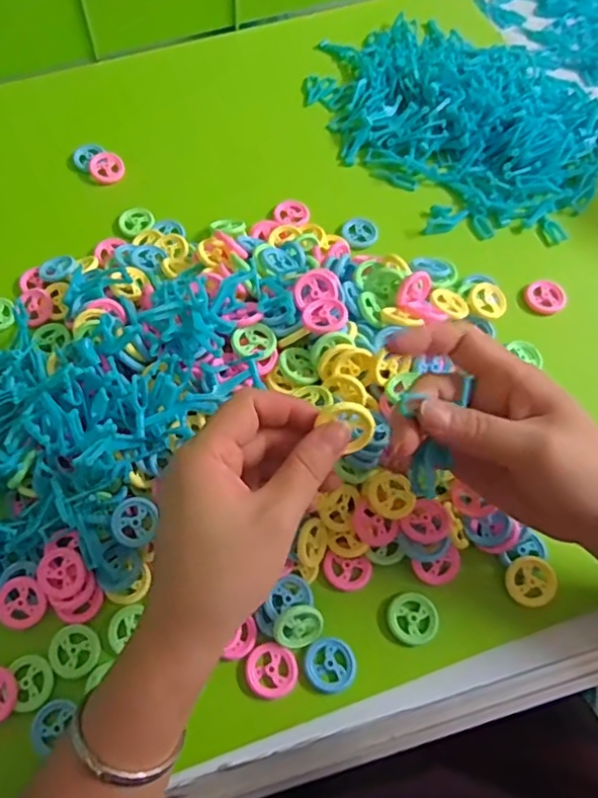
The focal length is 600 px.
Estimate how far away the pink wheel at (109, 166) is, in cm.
52.8
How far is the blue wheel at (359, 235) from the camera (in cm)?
49.6
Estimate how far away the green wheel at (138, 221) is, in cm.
50.4
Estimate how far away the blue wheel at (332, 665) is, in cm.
34.9
